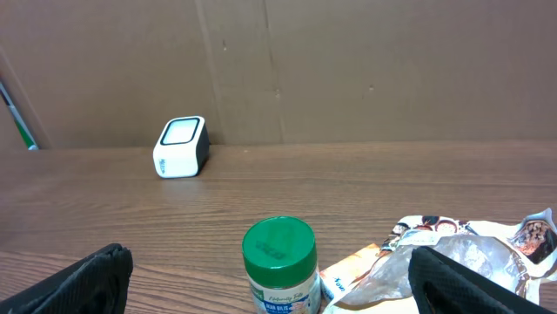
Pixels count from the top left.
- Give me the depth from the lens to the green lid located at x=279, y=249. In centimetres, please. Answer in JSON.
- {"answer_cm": 24.1}
